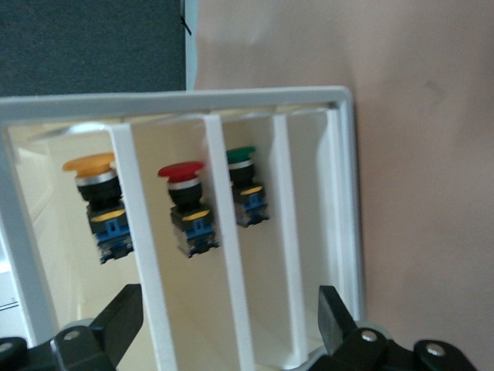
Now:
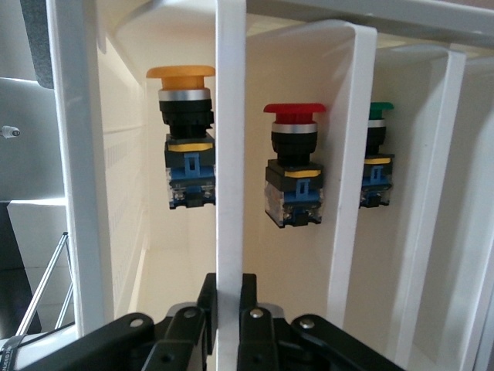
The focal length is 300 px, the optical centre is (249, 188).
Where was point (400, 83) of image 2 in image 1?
[255, 132]
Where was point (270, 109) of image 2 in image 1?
[163, 173]
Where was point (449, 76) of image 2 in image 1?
[279, 129]
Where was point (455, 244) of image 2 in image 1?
[322, 234]
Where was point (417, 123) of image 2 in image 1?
[270, 160]
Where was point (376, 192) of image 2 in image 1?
[257, 212]
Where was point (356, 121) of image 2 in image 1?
[220, 176]
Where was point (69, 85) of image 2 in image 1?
[0, 201]
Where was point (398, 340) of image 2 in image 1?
[295, 314]
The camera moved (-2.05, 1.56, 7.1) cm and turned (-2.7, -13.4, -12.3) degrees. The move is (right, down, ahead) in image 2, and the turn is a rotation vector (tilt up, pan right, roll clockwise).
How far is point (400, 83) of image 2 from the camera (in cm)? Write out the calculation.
Same point in image 1: (255, 132)
Lens distortion: small
Corrected for the turn = (255, 132) rotated by (2.7, 13.4, 12.3) degrees = (341, 125)
Disparity in x = 341 - 400 = -59 px
Pixels from centre = 341 - 249 = 92 px
Depth = (focal length * move right - pixels from centre * move ahead) / disparity = (300 * (-2.05) - 92 * 7.1) / (-59) = (-615 - 653.2) / (-59) = -1268.2 / (-59) = 21.5 cm
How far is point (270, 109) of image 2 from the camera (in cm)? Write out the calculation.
Same point in image 1: (163, 173)
Lens distortion: small
Corrected for the turn = (163, 173) rotated by (2.7, 13.4, 12.3) degrees = (241, 150)
Disparity in y = 150 - 109 = 41 px
Pixels from centre = 150 - 188 = -38 px
Depth = (focal length * move down - pixels from centre * move ahead) / disparity = (300 * 1.56 - (-38) * 7.1) / 41 = (468 - (-269.8)) / 41 = 737.8 / 41 = 18.0 cm
